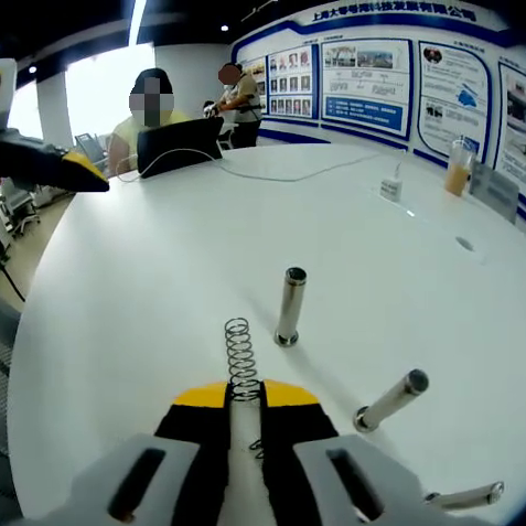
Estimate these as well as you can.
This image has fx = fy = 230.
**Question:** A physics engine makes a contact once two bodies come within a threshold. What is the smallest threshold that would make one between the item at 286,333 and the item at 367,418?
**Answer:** 6 centimetres

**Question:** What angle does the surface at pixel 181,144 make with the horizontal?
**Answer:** 77°

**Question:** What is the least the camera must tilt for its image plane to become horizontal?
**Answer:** 52°

